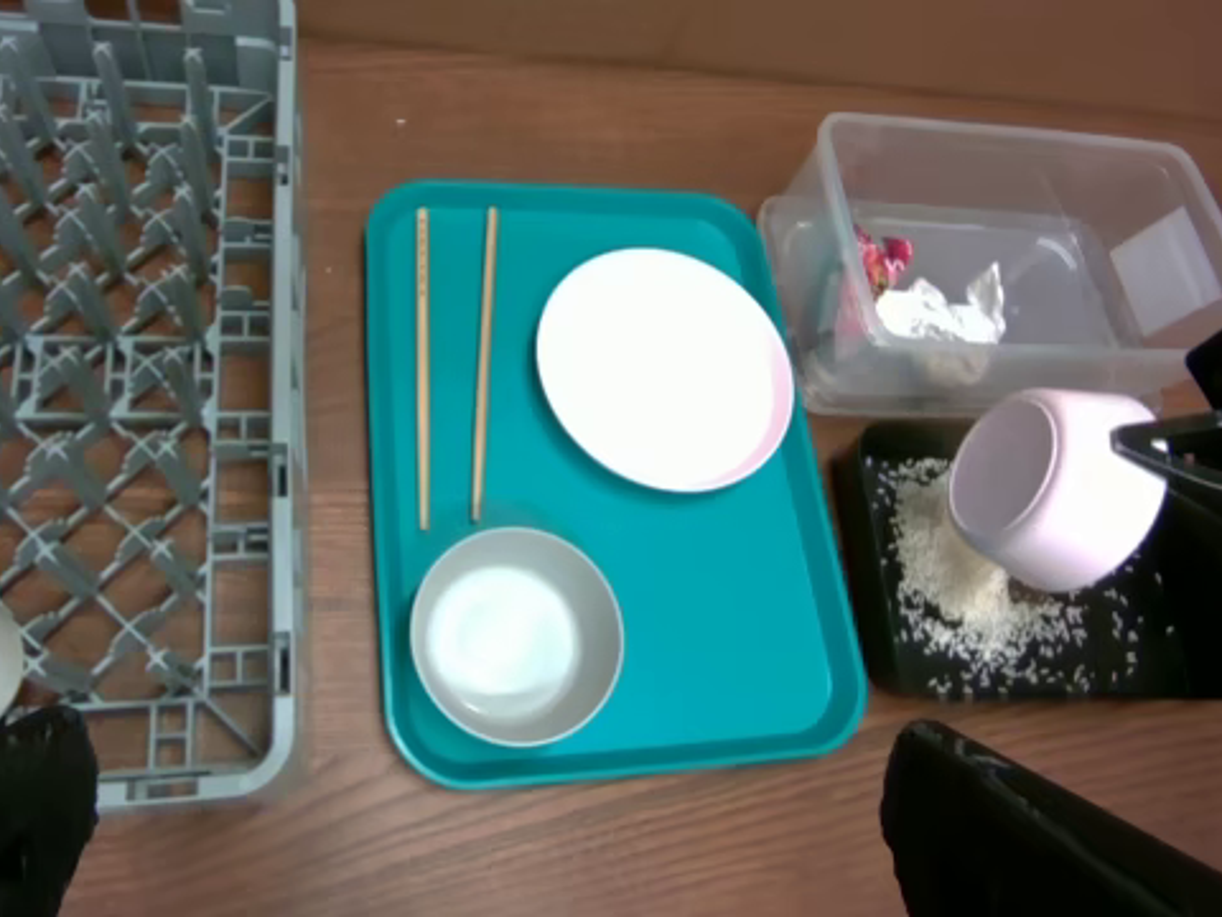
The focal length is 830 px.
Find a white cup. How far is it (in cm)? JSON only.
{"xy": [1055, 500], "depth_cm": 42.6}
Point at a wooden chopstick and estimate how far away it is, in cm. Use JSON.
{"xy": [487, 278], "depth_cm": 58.9}
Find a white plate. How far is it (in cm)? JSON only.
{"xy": [663, 368], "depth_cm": 58.7}
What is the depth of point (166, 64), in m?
0.572
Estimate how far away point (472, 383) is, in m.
0.558
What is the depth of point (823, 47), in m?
0.700
